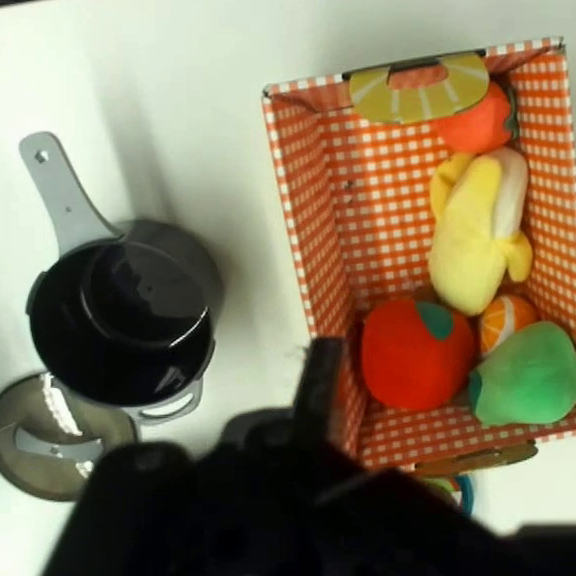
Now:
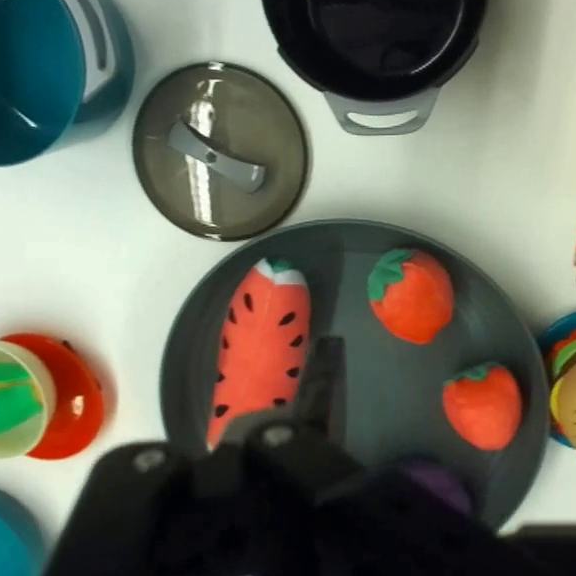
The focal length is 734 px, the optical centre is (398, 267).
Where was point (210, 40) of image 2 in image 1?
[25, 359]
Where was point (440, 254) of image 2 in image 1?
hidden
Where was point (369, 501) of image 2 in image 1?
on the gripper
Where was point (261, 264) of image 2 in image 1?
hidden
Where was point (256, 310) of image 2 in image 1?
hidden
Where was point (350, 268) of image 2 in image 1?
hidden
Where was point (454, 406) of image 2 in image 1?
hidden
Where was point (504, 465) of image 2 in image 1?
out of view
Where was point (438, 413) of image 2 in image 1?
hidden
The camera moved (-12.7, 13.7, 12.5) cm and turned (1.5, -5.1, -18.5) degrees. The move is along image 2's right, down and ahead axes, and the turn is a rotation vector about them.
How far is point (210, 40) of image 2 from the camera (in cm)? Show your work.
In image 1: (25, 359)
Lens distortion: small
Without the rotation = (25, 359) rotated by (-1.5, 5.1, 18.5) degrees = (90, 266)
Disparity in y = 266 - 40 = 226 px
Pixels from centre = 266 - 267 = -1 px
Depth = (focal length * move down - pixels from centre * move ahead) / disparity = (734 * 13.7 - (-1) * 12.5) / 226 = (10055.8 - (-12.5)) / 226 = 10068.3 / 226 = 44.5 cm
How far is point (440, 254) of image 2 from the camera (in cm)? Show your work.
In image 1: hidden, so can't triangulate
Depth by eye: about 44.3 cm
